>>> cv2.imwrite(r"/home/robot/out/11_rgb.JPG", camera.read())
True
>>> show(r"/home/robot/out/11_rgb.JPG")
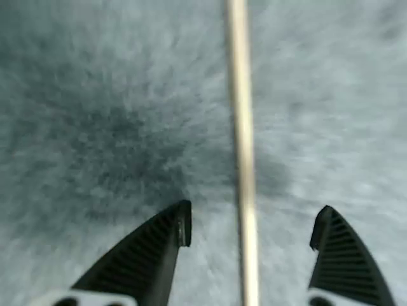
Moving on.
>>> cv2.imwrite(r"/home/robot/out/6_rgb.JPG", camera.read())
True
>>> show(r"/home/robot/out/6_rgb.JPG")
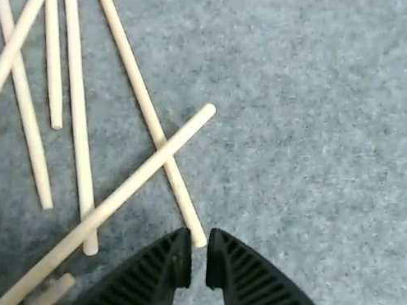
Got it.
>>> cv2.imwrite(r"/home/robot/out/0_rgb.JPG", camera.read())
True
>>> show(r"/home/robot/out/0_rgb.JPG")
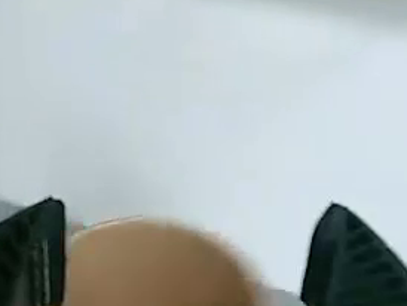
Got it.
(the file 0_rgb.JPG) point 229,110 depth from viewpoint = 0.456 m.
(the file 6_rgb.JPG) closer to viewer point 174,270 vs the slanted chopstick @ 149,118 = Point 174,270.
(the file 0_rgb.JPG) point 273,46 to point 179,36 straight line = 0.063 m.
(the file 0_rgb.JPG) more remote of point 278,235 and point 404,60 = Point 278,235.
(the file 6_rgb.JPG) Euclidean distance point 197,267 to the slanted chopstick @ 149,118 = 0.068 m.
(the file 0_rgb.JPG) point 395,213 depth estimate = 0.454 m.
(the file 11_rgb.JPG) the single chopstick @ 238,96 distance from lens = 0.123 m.
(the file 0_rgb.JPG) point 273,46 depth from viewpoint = 0.429 m.
